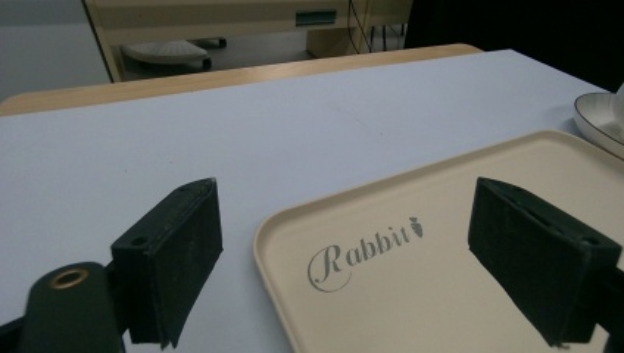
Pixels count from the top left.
Is point (x=481, y=97) nearer the camera than point (x=554, y=255) is?
no
From where the camera stands, is point (x=90, y=72) or point (x=411, y=293) closer?
Looking at point (x=90, y=72) and point (x=411, y=293), what sits nearer the lens is point (x=411, y=293).
Point (x=230, y=172): less than 59cm from camera?
yes
Give me the depth of point (x=147, y=19). Answer in centimetres.
The distance from the camera to point (x=147, y=19) is 116.8cm.
If I'm looking through this camera, how far away is point (x=53, y=87), in centimetres?
From where the picture was taken, point (x=53, y=87) is about 110.2cm away.
